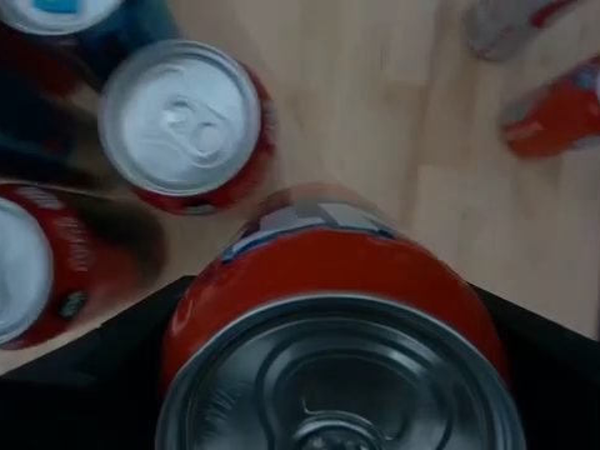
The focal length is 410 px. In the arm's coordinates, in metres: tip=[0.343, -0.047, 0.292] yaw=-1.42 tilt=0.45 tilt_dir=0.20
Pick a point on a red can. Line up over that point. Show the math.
Red can: pixel (334, 328)
Spot straight below the gripper: (317, 299)
Gap right in the picture ≈ 0.000 m
Gap up in the picture ≈ -0.001 m
Picture right, in the arm's axes = (cos(yaw), sin(yaw)) = (cos(-1.42), sin(-1.42)) = (0.150, -0.989)
Picture up, in the arm's axes = (-sin(yaw), cos(yaw)) = (0.989, 0.150)
Move = gap right × picture right + gap up × picture up = 0.000 × (0.150, -0.989) + (-0.001) × (0.989, 0.150) = (-0.001, 0.000) m
Target = tip + move = (0.343, -0.047) + (-0.001, 0.000) = (0.342, -0.047) m
Distance to move = √((-0.001)² + 0.000²) = 0.001 m
Already lined up (within 0.02 m)? 0.001 < 0.02, so yes
